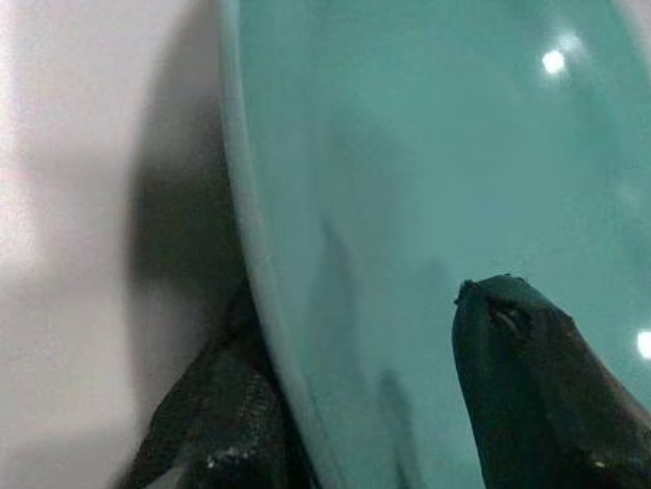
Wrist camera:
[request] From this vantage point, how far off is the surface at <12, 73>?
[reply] Estimated at 89 mm.
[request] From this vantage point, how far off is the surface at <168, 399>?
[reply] Estimated at 70 mm.
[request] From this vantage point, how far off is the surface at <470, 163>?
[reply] Estimated at 162 mm.
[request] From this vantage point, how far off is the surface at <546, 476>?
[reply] Estimated at 66 mm.
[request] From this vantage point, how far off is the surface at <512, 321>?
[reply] Estimated at 81 mm.
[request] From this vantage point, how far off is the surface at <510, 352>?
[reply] Estimated at 77 mm.
